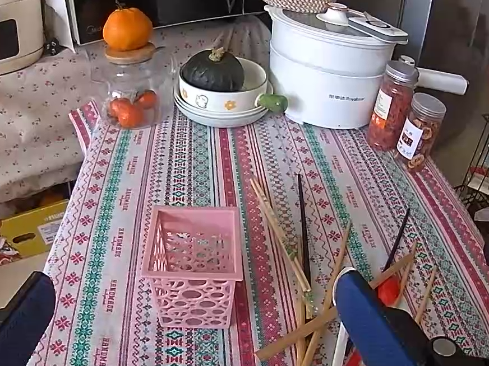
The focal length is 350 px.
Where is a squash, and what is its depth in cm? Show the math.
Pixel: (214, 70)
Edge pixels: (180, 69), (243, 69)
Span in pixels = 243 - 180 = 63 px
Actual span ~ 10.4 cm
Distance = focal length * actual span / span in pixels = 350 * 10.4 / 63 = 57.8 cm
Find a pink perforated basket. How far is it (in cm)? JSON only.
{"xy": [195, 287], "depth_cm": 26.7}
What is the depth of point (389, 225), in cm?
41.2
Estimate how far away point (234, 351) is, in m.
0.299
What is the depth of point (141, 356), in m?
0.295
